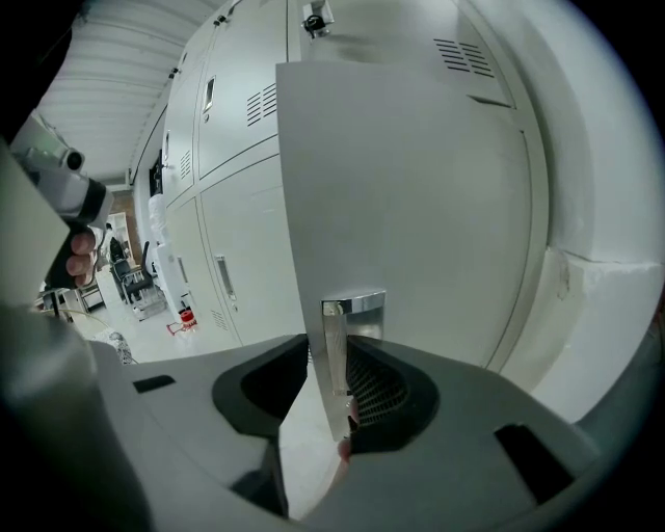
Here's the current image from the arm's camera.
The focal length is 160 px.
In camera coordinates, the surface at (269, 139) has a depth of 190 mm.
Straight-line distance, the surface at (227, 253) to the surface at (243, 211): 105 mm.
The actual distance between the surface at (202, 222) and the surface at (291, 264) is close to 272 mm.
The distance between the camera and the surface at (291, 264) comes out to 238 mm.
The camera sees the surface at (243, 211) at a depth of 245 mm.
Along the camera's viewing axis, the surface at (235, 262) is 287 mm out.
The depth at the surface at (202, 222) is 306 mm.
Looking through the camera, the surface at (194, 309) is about 467 mm away.
